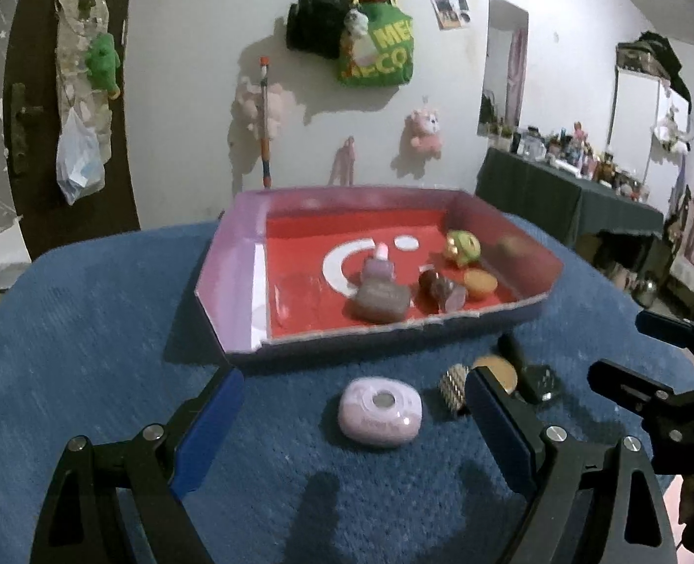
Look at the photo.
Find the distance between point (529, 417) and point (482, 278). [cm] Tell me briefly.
Around 24.9 centimeters, point to point.
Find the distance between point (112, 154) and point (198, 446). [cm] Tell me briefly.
Around 140.5 centimeters, point to point.
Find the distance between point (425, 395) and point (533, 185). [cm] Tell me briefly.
Around 133.5 centimeters, point to point.
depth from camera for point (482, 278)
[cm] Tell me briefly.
I'd estimate 29.9 centimeters.
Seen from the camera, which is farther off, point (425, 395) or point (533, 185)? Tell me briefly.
That's point (533, 185).
